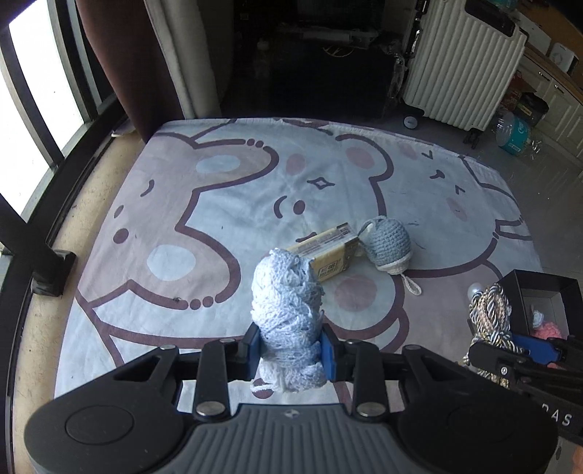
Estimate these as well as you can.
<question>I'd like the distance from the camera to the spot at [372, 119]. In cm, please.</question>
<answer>73.6 centimetres or so.</answer>
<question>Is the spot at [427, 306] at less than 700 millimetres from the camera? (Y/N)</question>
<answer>Y</answer>
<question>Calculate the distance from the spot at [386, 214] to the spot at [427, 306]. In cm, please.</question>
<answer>Around 13.3 centimetres, point to point.</answer>
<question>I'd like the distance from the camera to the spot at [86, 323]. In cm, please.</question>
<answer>The camera is 25.8 centimetres from the spot at [86, 323].</answer>
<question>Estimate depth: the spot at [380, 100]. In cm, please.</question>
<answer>Close to 67.2 centimetres.</answer>
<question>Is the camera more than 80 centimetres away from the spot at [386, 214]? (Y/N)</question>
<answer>N</answer>
